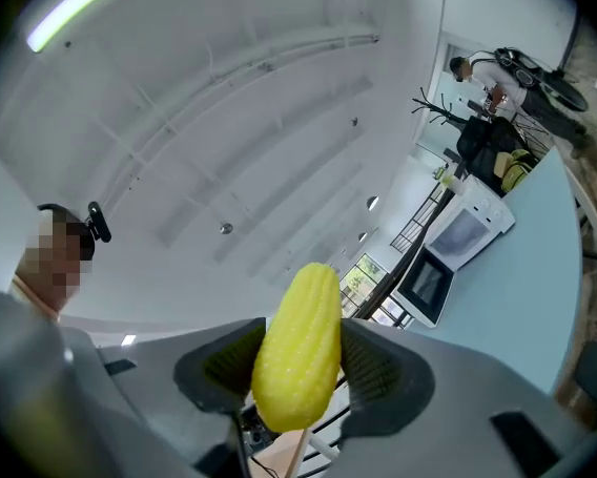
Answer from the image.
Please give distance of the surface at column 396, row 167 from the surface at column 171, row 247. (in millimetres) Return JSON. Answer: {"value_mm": 5948}
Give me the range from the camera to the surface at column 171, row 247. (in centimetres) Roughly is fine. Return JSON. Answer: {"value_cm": 229}
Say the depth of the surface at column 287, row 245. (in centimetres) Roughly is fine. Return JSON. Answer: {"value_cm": 490}
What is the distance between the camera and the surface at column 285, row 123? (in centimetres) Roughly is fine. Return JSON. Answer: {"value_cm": 235}
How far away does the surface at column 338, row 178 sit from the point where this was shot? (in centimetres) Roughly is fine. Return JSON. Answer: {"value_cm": 453}
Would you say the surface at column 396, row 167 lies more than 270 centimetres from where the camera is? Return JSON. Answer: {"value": true}
